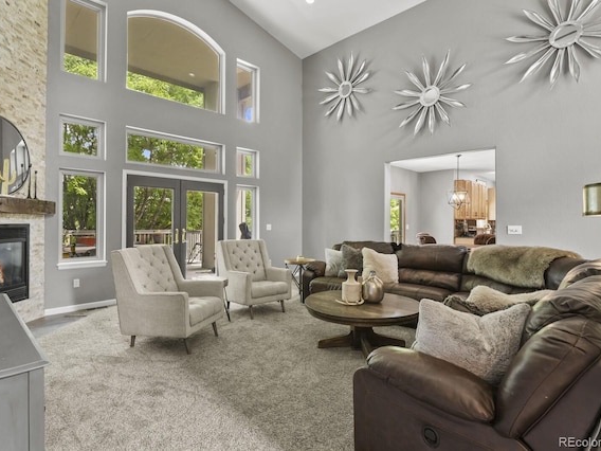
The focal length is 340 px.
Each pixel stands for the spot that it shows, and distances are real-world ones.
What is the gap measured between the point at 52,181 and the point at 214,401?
3800 millimetres

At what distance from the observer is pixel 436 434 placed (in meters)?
1.26

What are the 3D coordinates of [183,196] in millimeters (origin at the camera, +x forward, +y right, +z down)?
(5767, -1982, -492)

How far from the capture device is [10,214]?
3.73 m

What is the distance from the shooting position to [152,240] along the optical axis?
546cm

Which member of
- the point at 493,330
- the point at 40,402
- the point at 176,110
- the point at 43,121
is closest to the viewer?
the point at 40,402

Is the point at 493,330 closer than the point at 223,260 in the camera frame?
Yes

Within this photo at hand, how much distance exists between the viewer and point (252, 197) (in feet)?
22.6

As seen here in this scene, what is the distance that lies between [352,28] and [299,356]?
601 centimetres

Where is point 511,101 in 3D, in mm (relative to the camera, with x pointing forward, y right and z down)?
(4830, 2888, -1705)

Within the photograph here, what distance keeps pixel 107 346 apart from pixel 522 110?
5724 millimetres

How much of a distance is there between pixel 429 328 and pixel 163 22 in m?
6.31

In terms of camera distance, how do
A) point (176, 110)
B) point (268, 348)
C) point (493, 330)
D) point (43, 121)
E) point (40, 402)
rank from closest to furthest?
point (40, 402) < point (493, 330) < point (268, 348) < point (43, 121) < point (176, 110)

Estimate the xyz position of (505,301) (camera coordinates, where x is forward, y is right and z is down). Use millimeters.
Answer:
(1640, 952, 353)

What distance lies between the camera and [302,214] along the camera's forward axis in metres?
7.64

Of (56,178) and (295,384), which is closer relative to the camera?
(295,384)

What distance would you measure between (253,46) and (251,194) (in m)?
2.93

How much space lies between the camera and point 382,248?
474 cm

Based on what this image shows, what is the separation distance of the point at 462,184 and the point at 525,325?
310 inches

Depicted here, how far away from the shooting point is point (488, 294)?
5.57 ft

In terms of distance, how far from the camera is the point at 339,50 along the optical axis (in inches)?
273

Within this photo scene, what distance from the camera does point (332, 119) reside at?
7.07 meters

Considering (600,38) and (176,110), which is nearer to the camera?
(600,38)
